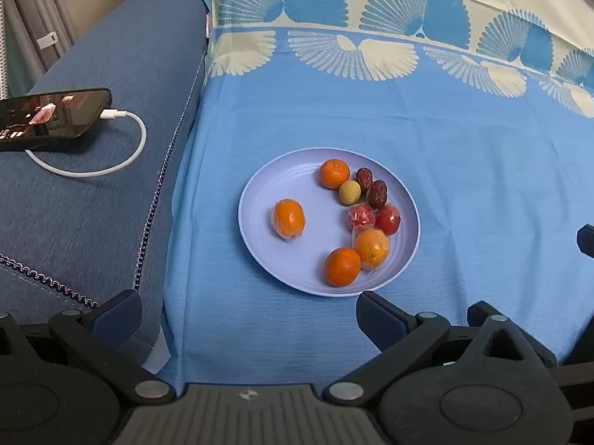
Please state which is bigger in real life, the lilac plate seen at column 294, row 262 or the round yellow-orange fruit seen at column 289, row 218.
A: the round yellow-orange fruit B: the lilac plate
B: the lilac plate
in the frame, does the round yellow-orange fruit seen at column 289, row 218 sit left or right of the blue fan-print cloth seen at column 504, row 172?
A: left B: right
A: left
relative to the blue fan-print cloth seen at column 504, row 172, is the lilac plate seen at column 294, row 262 left or right in the picture?
A: right B: left
B: left
Image question: is the lilac plate seen at column 294, row 262 up or down from the blue fan-print cloth seen at column 504, row 172?
A: up B: down
B: down
